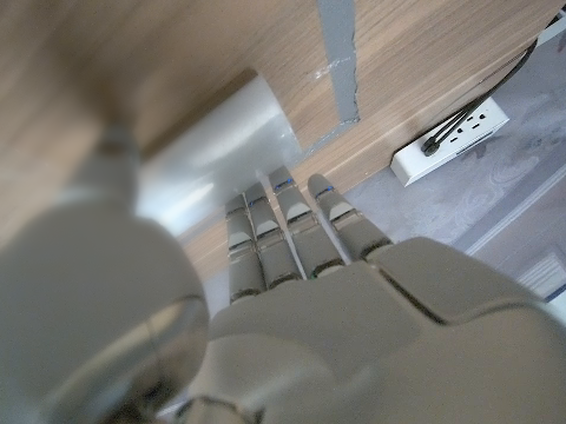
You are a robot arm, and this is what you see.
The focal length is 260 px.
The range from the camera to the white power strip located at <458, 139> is 41.1 centimetres.
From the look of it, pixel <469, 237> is 46.4 centimetres from the camera.
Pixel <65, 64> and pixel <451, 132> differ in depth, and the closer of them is pixel <65, 64>.
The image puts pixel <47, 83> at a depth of 8.9 centimetres.
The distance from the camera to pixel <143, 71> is 10.6 centimetres.
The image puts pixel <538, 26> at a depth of 29.6 centimetres.
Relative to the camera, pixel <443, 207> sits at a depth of 47.8 centimetres.
